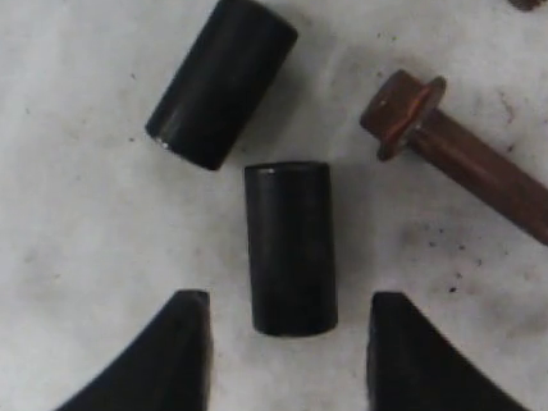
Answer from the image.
Please report the distance between the lens and the copper bolt at pixel column 520, row 214. Answer in cm. Leave out the unit. 13
Judging from the image, how far is pixel column 380, row 359 from the copper bolt at pixel column 520, row 214 in cm? Leave out the unit. 4
How do pixel column 71, row 150 and pixel column 380, row 359 compare, which is closer to the camera? pixel column 380, row 359
Camera distance of pixel column 286, row 119 in cm? Leave out the unit. 14
How far off is pixel column 32, row 114 from pixel column 286, row 119 in cm? Leave out the unit. 6
What's the depth of pixel column 330, row 5 in this frame in cm? Leave out the unit. 13
What depth would a depth sensor at the camera report for pixel column 476, row 218 in cm? Leave out the unit. 14
